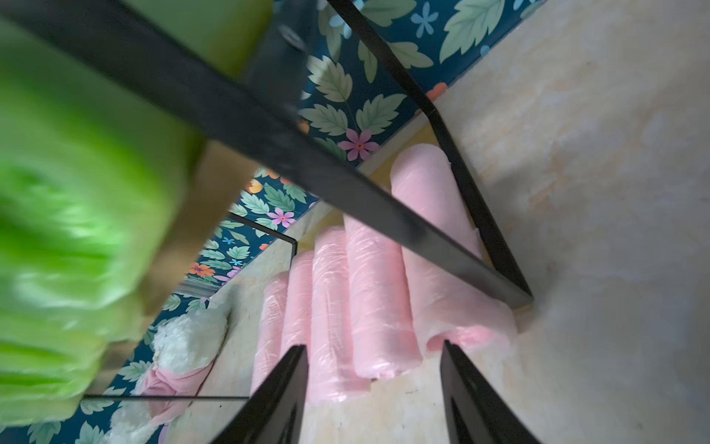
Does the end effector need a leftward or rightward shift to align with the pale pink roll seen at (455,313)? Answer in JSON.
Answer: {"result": "right"}
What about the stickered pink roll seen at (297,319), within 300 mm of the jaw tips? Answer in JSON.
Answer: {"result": true}
